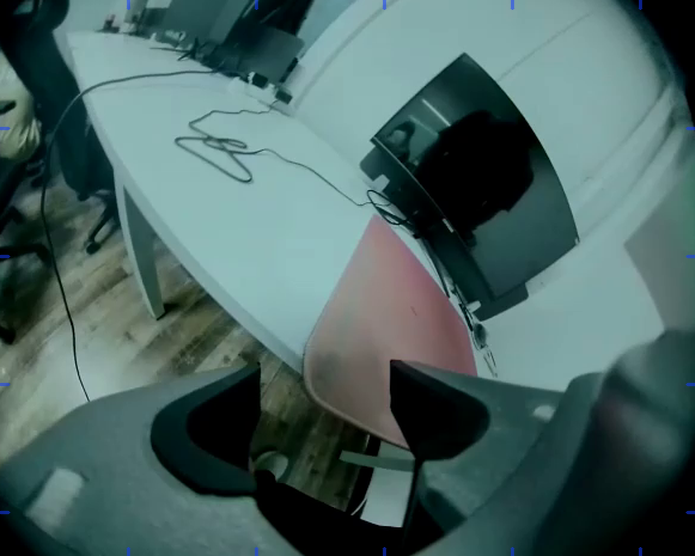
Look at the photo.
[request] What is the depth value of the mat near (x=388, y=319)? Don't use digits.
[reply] twenty centimetres
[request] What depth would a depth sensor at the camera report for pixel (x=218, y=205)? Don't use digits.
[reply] twelve centimetres
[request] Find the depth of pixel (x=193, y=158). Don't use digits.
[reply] twelve centimetres
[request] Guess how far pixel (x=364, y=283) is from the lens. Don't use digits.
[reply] twenty-one centimetres
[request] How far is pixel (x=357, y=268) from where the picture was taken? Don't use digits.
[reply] twenty-two centimetres
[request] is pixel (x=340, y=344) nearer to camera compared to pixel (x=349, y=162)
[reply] yes
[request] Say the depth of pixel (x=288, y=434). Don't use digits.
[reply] sixty-six centimetres
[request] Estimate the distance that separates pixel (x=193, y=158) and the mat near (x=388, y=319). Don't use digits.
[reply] twenty-seven centimetres
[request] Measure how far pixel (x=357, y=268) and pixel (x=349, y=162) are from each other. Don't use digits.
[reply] fifty-three centimetres
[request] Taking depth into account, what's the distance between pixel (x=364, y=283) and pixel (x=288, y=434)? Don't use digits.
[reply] ninety centimetres
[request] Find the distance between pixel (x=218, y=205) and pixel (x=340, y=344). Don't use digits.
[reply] fifteen centimetres
